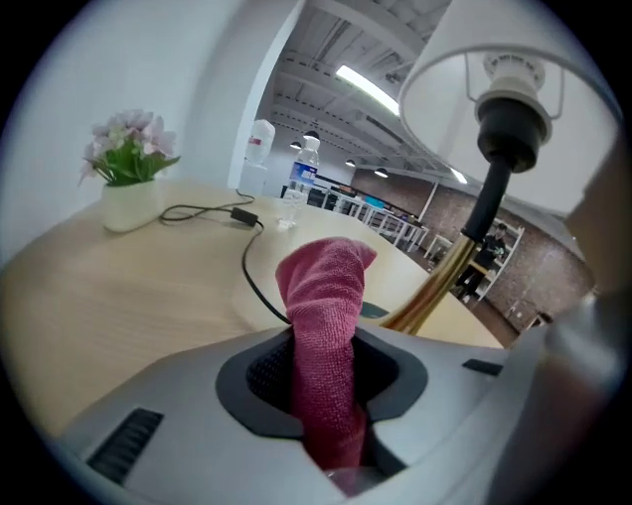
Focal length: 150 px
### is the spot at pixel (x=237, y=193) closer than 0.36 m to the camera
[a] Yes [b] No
b

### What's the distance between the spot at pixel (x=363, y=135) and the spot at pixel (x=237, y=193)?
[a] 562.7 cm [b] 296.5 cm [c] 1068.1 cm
a

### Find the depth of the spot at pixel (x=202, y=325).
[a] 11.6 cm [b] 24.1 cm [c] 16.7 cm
a

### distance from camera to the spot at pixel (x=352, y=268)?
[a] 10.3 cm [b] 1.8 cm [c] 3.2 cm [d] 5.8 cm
a

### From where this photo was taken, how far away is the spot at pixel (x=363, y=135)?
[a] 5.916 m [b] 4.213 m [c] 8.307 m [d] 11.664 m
b

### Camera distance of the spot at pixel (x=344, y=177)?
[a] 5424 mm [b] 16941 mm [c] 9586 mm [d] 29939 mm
a

